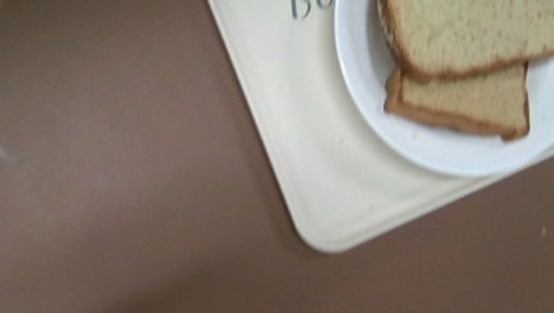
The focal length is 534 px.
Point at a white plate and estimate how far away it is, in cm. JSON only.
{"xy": [363, 51], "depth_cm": 42.1}
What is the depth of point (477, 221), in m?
0.456
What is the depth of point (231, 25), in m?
0.411
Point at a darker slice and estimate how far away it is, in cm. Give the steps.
Location: (466, 101)
Edge pixels: (385, 105), (527, 102)
Size in the image = √((527 − 385)² + (105 − 102)²) = 142 px
Actual size ≈ 11.3 cm
Depth = focal length × actual size / size in the image = 534 × 11.3 / 142 = 42.5 cm
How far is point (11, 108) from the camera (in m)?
0.390
